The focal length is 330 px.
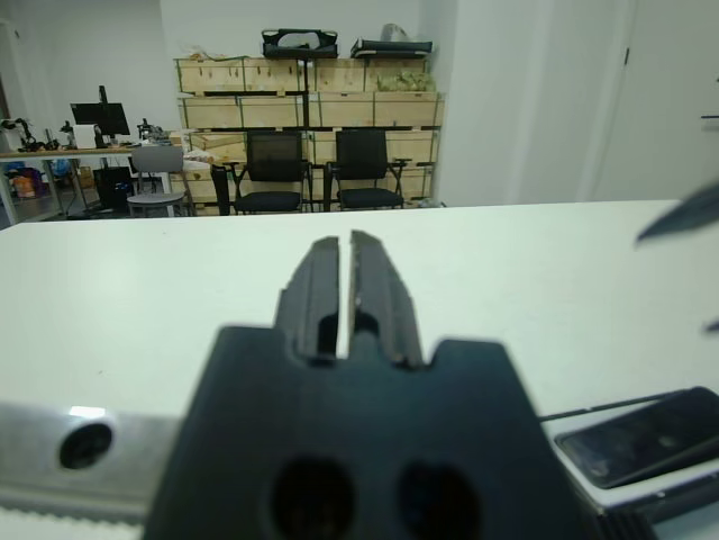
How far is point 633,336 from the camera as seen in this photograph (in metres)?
0.261

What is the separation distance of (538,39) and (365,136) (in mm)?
1221

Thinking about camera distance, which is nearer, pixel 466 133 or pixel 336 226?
pixel 336 226

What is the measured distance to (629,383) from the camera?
214mm

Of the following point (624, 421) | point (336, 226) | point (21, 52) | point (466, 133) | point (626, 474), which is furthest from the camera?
point (21, 52)

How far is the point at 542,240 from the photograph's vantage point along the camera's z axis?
48.2 centimetres

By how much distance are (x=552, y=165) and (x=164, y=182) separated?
2.896 m

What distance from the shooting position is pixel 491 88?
86.23 inches

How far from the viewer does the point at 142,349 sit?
0.828 feet

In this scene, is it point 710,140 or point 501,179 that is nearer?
point 710,140

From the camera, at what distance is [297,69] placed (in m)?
2.453

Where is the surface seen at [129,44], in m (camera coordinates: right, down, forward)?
(-2.110, -2.283, 3.283)

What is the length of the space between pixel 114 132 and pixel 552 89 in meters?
3.809

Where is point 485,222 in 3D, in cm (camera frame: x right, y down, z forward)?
(25.3, -8.6, 57.5)

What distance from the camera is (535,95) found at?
220.1cm

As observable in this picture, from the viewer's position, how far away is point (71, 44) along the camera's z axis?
323.5 centimetres

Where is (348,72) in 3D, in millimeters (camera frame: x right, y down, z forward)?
(67, -1485, 2471)

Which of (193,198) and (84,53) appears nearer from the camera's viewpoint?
(193,198)

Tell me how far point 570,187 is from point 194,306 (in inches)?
113.85

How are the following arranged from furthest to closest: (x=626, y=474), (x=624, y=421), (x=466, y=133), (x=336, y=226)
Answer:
(x=466, y=133)
(x=336, y=226)
(x=624, y=421)
(x=626, y=474)

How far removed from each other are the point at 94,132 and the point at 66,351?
3553 millimetres

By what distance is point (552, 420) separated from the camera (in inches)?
6.43

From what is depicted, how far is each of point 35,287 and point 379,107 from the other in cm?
249.0
